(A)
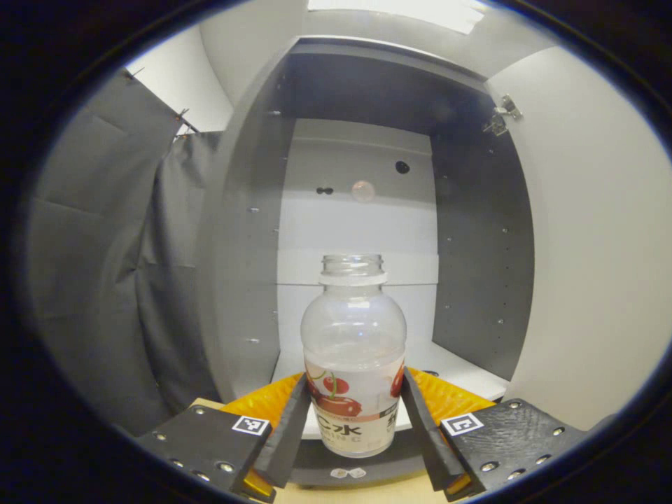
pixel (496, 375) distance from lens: 225mm
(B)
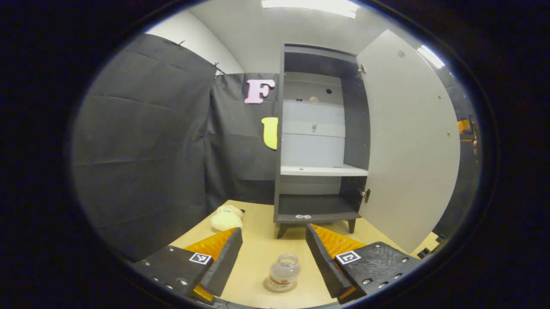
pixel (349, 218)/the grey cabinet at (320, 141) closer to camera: pixel (349, 218)
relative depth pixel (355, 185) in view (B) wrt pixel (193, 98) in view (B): -309mm
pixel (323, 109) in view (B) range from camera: 648mm
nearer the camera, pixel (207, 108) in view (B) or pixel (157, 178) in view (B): pixel (157, 178) in view (B)
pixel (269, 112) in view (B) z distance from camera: 1058mm
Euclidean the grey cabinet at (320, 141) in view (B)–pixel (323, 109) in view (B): 199mm
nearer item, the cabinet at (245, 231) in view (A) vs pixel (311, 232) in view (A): the cabinet at (245, 231) in view (A)
